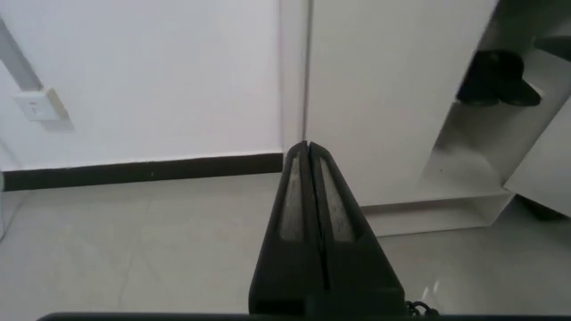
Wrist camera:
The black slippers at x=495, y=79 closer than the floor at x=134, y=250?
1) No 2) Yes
2
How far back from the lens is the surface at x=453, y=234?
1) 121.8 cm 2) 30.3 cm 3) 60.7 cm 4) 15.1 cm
3
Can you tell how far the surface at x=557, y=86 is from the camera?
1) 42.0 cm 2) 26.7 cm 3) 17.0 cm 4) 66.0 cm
1
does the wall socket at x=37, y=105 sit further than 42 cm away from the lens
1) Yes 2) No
1
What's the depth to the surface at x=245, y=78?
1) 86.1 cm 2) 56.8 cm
2
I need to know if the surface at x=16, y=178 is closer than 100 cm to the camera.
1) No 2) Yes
2
